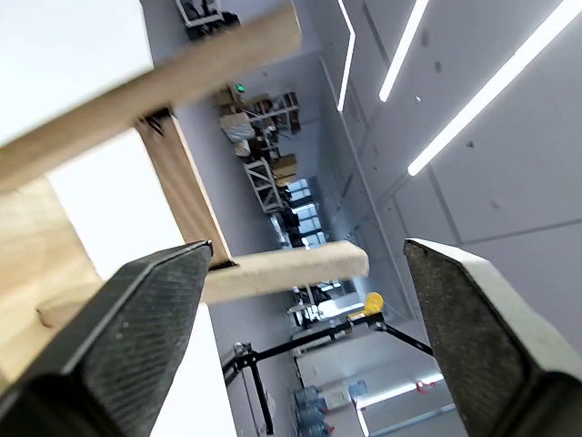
If I'm looking through this camera, how far away is the spot at (146, 322)? (in cm) Digits only.
=> 6.5
Which sits closer to the camera, the spot at (59, 299) or the spot at (145, 140), in this frame?
=> spot at (145, 140)
how far away is the spot at (128, 96) from the spot at (146, 322)
(in cm) Digits only.
=> 11.4
Checking: how far is the spot at (109, 196) from my camera right now? (in cm) Digits only.
=> 30.2
How far from the spot at (55, 197) is the spot at (59, 299)? (in cm) Digits only.
=> 9.0
Work out how far the spot at (128, 96) is from the camera's viewpoint. (in cm) Digits only.
=> 12.9
Give me the range from the camera to the spot at (67, 145). (in cm) Digits only.
=> 13.4
